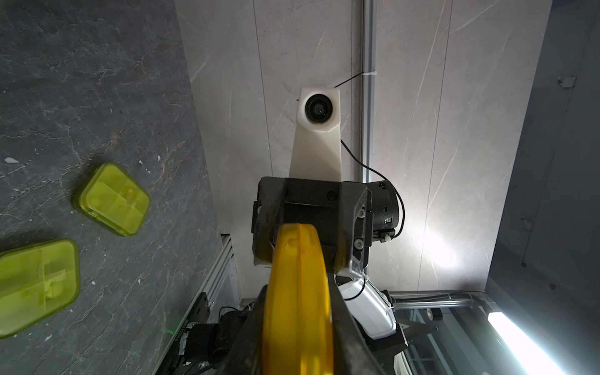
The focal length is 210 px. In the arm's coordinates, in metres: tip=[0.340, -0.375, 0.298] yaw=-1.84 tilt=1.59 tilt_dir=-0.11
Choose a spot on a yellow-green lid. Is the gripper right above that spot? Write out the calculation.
Yellow-green lid: at (113, 199)
Going straight down, the gripper lands: left of the image
Offset right in the image ≈ 0.002 m
Offset up in the image ≈ 0.189 m
Image right, in the arm's axes = (cos(yaw), sin(yaw)) = (cos(-1.84), sin(-1.84)) = (-0.266, -0.964)
Image up, in the arm's axes = (-sin(yaw), cos(yaw)) = (0.964, -0.266)
Move = offset right × image right + offset up × image up = 0.002 × (-0.266, -0.964) + 0.189 × (0.964, -0.266) = (0.182, -0.052) m
Target = tip + move = (0.340, -0.375) + (0.182, -0.052) = (0.522, -0.427) m
Length of the move = √(0.182² + (-0.052)²) = 0.189 m
Lined up (within 0.02 m)? 0.189 ≥ 0.02, so no
